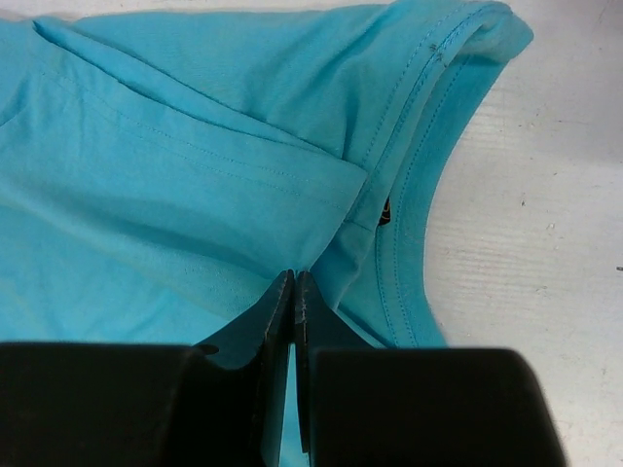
The spot at pixel (45, 318) and the spot at pixel (391, 320): which of them is farther from the lens? Format: JSON Answer: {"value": "spot at pixel (45, 318)"}
Which is the far one, the spot at pixel (215, 163) or the spot at pixel (414, 369)? Format: JSON Answer: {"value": "spot at pixel (215, 163)"}
distance camera the spot at pixel (18, 30)
(Unit: mm) Format: JSON Answer: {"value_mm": 186}
What is the distance between the camera and the spot at pixel (482, 230) (mm)? Format: JSON Answer: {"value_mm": 174}
camera to the spot at pixel (489, 253) distance pls
(Unit: mm) Format: JSON Answer: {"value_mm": 176}
What distance is there between the spot at pixel (482, 230) and the spot at pixel (414, 369) (mm)? Format: JSON Answer: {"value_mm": 157}
